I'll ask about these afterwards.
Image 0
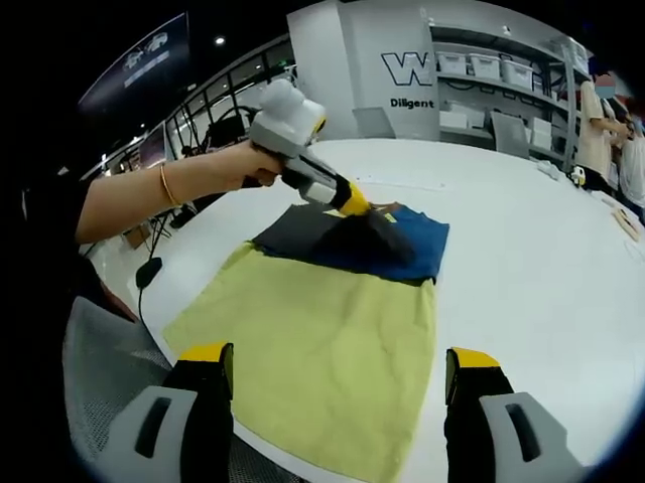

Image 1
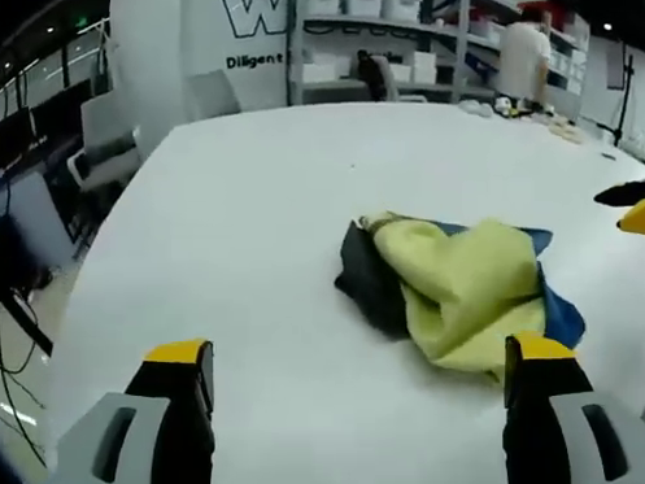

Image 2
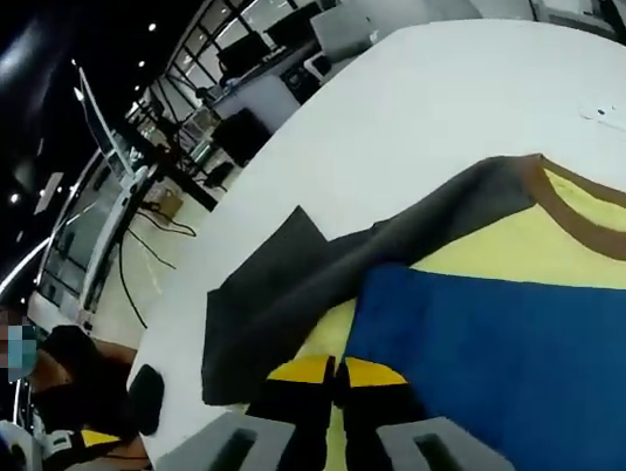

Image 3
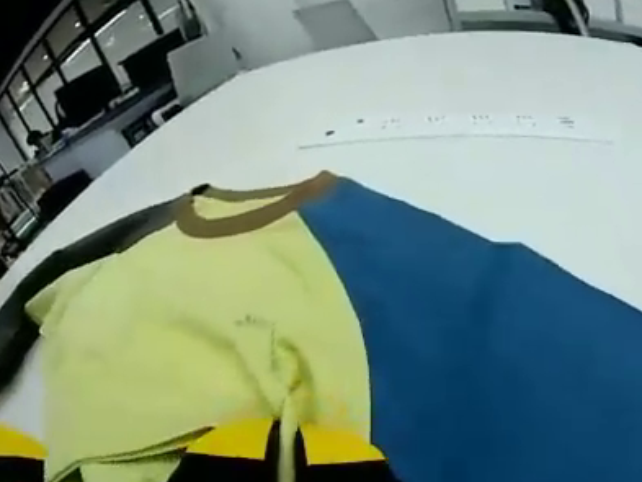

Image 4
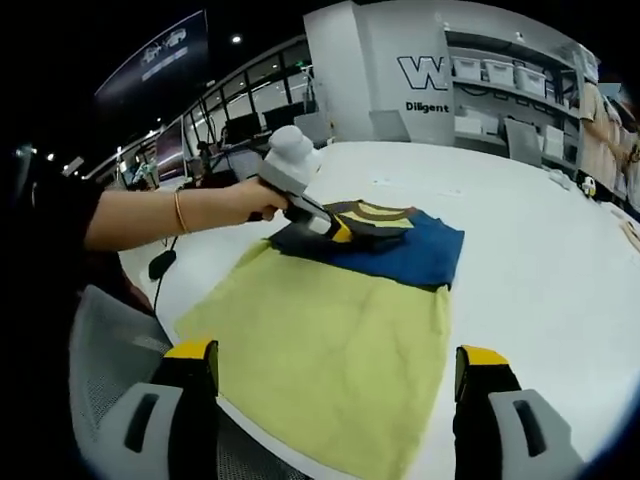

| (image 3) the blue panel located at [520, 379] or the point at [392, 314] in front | the blue panel located at [520, 379] |
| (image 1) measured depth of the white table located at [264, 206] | 39.9 centimetres |
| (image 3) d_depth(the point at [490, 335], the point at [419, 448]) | 2.5 centimetres |
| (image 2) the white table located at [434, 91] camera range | 24.5 centimetres |
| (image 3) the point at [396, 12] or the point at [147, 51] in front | the point at [396, 12] |
